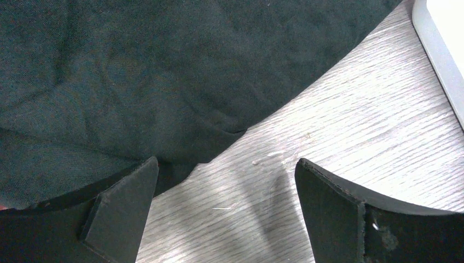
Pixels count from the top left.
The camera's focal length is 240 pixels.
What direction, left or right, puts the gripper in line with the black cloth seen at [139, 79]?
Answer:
left
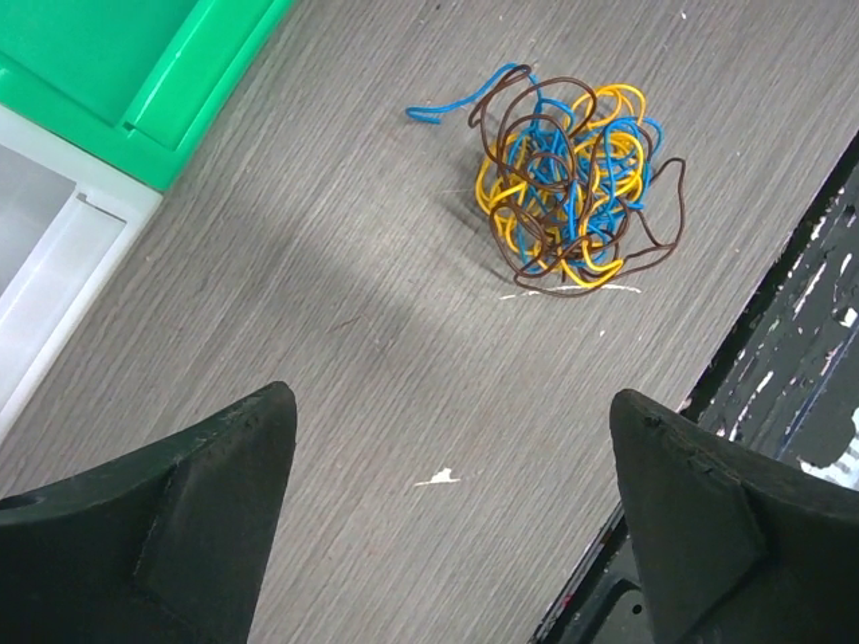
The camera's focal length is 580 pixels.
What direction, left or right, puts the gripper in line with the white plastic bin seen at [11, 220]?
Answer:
left
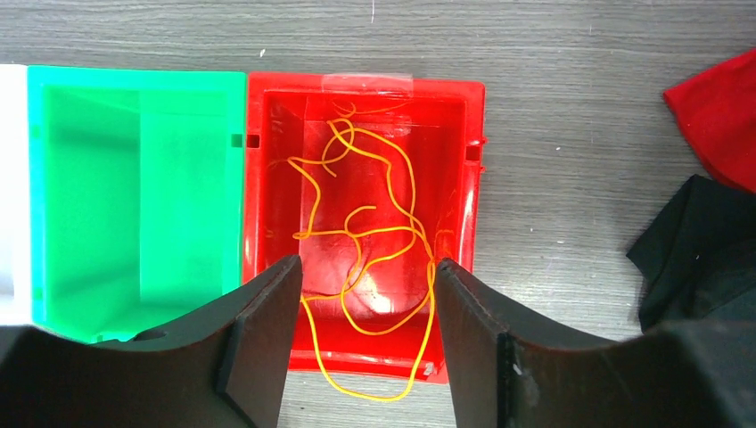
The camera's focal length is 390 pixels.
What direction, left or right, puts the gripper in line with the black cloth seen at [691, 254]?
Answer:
right
